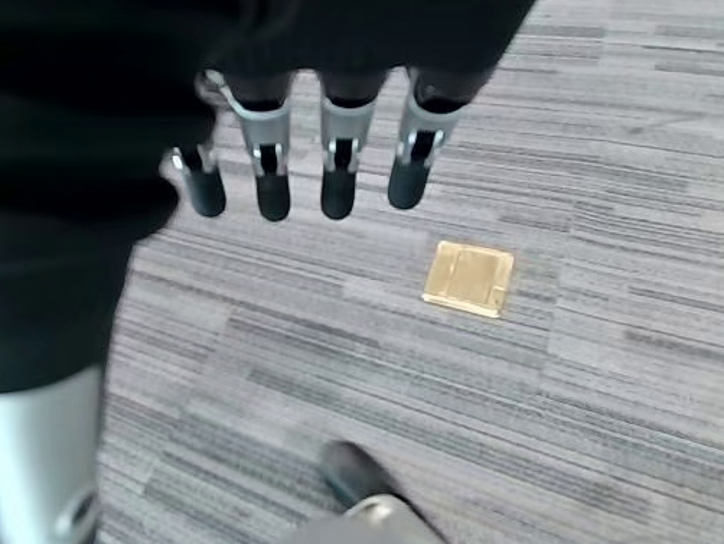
[request] Find the distance between pixel (x=316, y=305) and the camera. Answer in m. Digits only.
[reply] 0.672
[request] distance from camera to pixel (x=305, y=472) in m? Digits only.
[reply] 0.571
[request] What's the additional depth of pixel (x=201, y=290) compared with pixel (x=56, y=292) in m? Digits only.
[reply] 0.646
[request] Between pixel (x=237, y=282) and pixel (x=612, y=540), which is at greater depth?
[reply] pixel (x=237, y=282)
